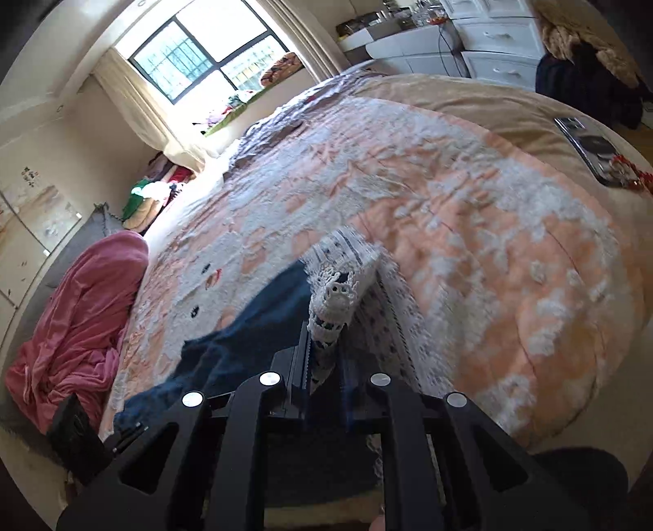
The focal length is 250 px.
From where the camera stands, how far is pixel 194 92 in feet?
7.68

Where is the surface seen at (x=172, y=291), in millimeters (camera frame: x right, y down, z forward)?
(-389, 57, 554)

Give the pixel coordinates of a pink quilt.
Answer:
(77, 317)

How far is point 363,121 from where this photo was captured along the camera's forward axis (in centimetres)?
48.2

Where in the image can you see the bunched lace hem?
(335,293)

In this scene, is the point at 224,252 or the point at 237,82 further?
the point at 237,82

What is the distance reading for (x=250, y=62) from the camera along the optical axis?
2.35 m

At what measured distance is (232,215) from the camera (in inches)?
22.96

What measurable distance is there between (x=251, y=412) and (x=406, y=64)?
205.5cm

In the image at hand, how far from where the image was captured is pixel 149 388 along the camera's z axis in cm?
36.2

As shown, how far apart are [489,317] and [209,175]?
1524 millimetres

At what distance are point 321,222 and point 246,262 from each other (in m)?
0.14

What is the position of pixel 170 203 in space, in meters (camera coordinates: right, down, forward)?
(-1.271, -0.538, 1.743)

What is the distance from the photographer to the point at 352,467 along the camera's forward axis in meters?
0.13

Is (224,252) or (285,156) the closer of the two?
(224,252)

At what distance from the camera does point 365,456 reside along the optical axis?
134mm

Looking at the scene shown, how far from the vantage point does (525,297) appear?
135mm

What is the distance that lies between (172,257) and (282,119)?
0.79m
